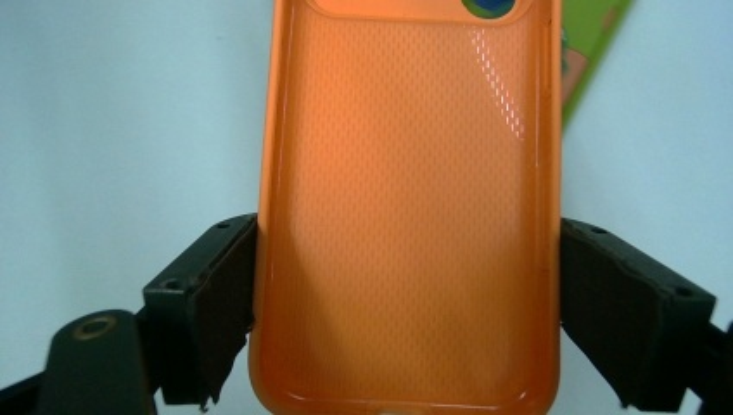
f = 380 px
[request] is the camera less than 0.4 meters away from the surface at (128, 61)
[reply] yes
[request] Say which is more distant from the camera: the surface at (35, 286) or the surface at (386, 388). Reply in plain English.
[reply] The surface at (35, 286) is deeper.
[request] Range to the surface at (509, 325) (meters)? Reply in plain English.
[reply] Estimated at 0.08 meters.
[request] Let me know the depth of the surface at (514, 170). In meters, please. Reply in plain English.
[reply] It's roughly 0.09 meters from the lens.
[request] the depth at the surface at (535, 331) (meters)? Reply in plain English.
[reply] The depth is 0.08 meters.
[request] Compute the depth of the surface at (616, 270) in camera coordinates. In meters, please. Reply in plain English.
[reply] Estimated at 0.07 meters.
